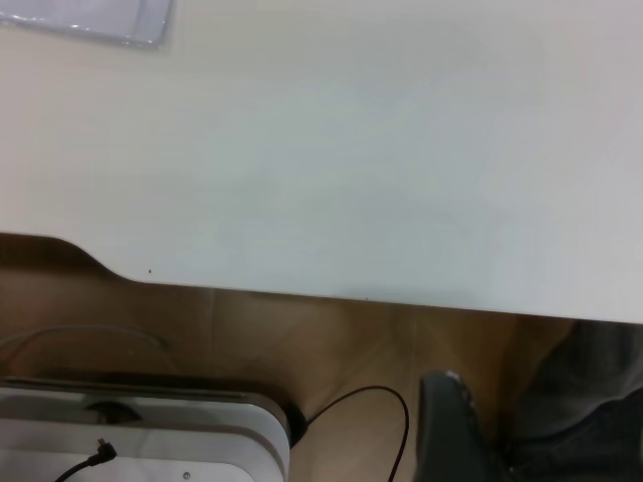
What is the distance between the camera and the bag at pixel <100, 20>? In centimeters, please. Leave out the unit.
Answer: 42.1
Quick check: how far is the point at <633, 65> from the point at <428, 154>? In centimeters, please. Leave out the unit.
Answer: 15.6
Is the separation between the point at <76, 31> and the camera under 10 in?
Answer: no
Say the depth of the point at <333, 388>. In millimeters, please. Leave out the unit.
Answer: 1214
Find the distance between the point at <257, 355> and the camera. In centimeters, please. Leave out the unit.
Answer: 121.5
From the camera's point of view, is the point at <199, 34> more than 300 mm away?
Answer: yes
